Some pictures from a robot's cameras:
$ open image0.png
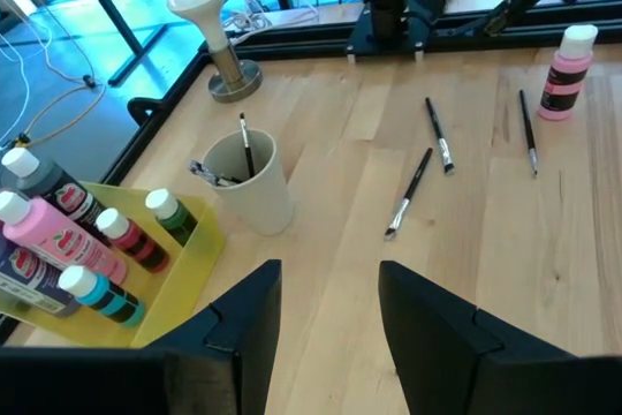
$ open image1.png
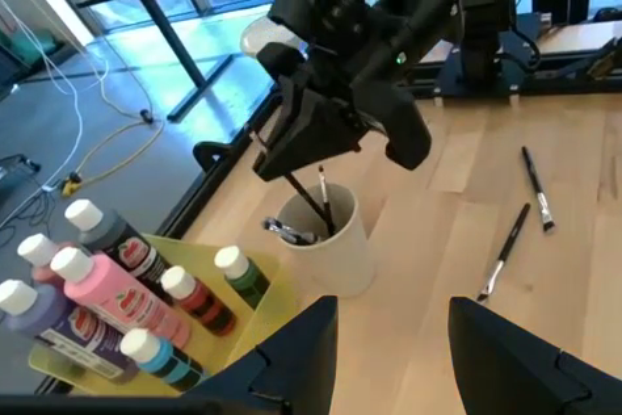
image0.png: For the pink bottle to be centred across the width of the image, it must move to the left.
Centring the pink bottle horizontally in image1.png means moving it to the right.
